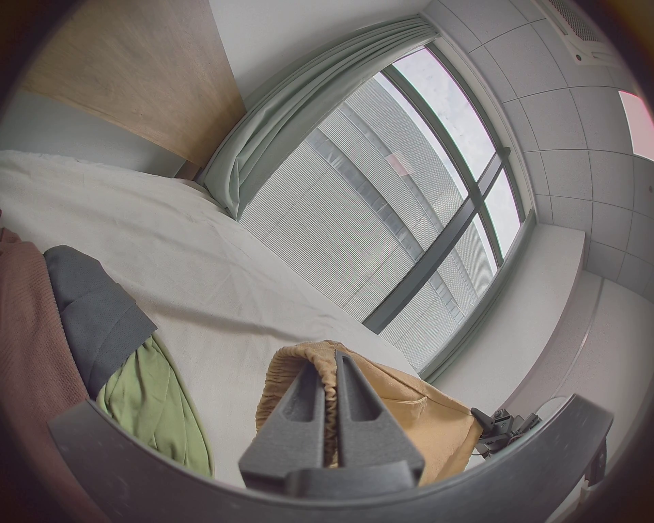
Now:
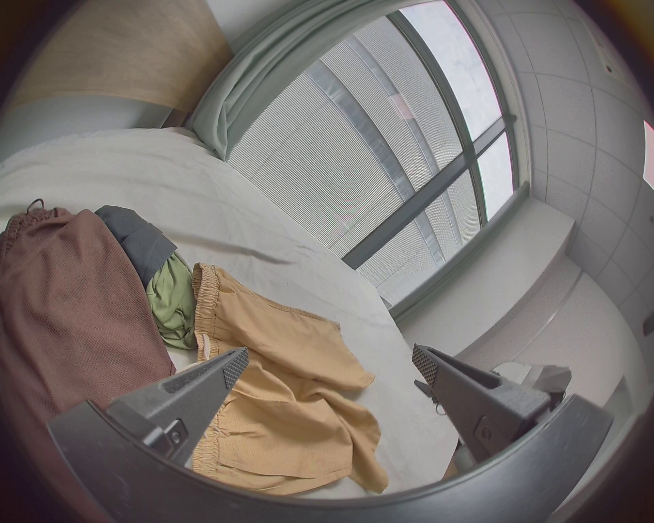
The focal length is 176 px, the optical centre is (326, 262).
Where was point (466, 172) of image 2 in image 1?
[476, 216]
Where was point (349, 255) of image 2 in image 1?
[369, 320]
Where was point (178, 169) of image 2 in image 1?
[181, 222]
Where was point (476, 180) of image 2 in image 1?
[487, 221]
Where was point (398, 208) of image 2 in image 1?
[411, 268]
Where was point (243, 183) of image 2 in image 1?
[253, 246]
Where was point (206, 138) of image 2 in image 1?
[218, 195]
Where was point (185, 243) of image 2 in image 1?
[173, 320]
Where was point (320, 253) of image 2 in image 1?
[340, 323]
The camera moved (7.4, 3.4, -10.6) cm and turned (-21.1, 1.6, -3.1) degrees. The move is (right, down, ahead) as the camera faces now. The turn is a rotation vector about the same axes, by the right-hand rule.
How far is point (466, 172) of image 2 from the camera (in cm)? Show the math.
Same point in image 1: (476, 216)
Lens distortion: too large to triangulate
Depth ≈ 127.8 cm
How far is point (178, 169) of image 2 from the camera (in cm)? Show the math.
Same point in image 1: (181, 222)
Lens distortion: too large to triangulate
Depth ≈ 42.4 cm
